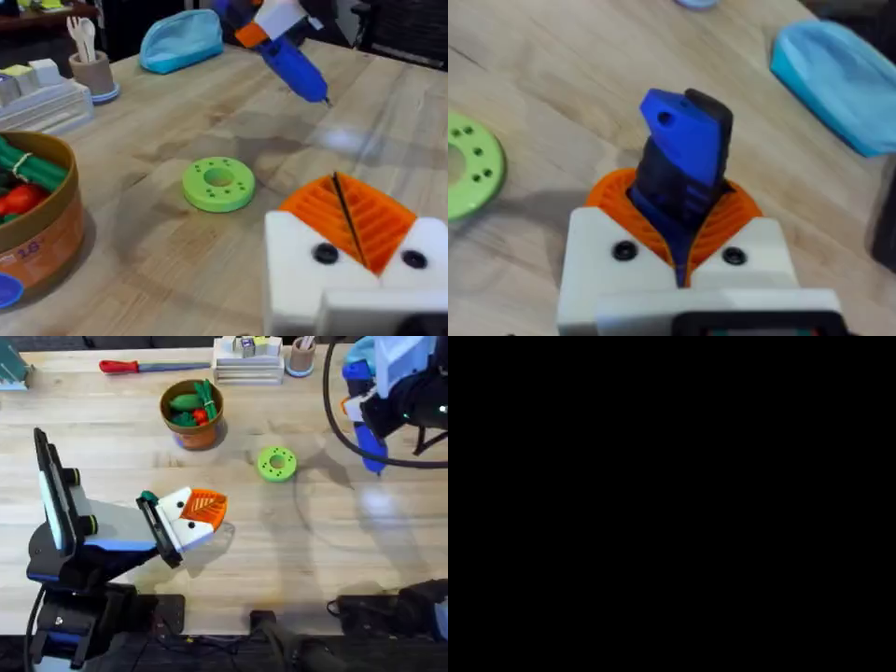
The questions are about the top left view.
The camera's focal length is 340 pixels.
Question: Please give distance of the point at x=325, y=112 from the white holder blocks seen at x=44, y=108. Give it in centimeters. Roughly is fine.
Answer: Around 45 centimeters, point to point.

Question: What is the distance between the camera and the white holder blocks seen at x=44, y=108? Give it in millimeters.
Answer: It's 505 millimeters away.

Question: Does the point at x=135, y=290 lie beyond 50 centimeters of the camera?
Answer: no

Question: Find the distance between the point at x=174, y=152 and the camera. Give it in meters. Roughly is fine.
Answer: Maybe 0.49 meters.

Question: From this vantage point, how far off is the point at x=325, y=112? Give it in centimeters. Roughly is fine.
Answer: I'd say 61 centimeters.

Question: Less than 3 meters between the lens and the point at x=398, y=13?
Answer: yes

